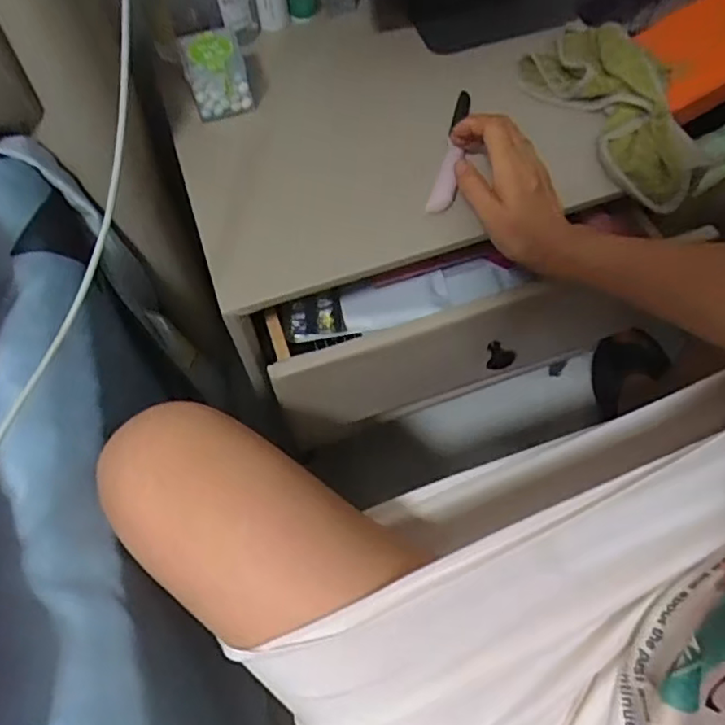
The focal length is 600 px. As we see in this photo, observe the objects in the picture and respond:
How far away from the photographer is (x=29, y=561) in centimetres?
35.5

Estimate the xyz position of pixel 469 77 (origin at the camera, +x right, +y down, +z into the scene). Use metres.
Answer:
(0.116, -0.311, 0.642)

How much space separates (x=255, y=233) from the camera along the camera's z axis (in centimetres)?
92.4

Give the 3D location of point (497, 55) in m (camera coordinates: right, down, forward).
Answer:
(0.138, -0.313, 0.599)

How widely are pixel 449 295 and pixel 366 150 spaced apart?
1.120 feet

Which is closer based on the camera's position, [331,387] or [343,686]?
[343,686]

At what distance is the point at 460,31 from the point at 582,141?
0.24 meters

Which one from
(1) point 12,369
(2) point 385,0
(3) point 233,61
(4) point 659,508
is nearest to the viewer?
(4) point 659,508

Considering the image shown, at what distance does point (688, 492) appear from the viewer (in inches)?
14.60

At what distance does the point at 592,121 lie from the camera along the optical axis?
1.860ft

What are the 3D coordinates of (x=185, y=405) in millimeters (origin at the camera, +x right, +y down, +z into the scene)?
(-115, 28, 387)

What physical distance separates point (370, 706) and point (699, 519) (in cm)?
22.1

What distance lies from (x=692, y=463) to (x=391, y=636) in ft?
0.69

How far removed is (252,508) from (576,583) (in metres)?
0.20

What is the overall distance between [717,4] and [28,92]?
765 millimetres

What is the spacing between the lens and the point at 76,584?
1.186ft

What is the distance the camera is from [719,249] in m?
0.41

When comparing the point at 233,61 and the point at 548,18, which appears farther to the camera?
the point at 548,18

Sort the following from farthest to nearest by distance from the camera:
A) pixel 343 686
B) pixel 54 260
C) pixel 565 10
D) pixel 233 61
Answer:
pixel 565 10, pixel 233 61, pixel 54 260, pixel 343 686

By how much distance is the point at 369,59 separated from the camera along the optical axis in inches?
27.20

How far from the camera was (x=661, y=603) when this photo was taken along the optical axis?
0.34 metres

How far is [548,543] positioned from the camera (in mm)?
356

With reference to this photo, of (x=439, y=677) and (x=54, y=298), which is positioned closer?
(x=439, y=677)
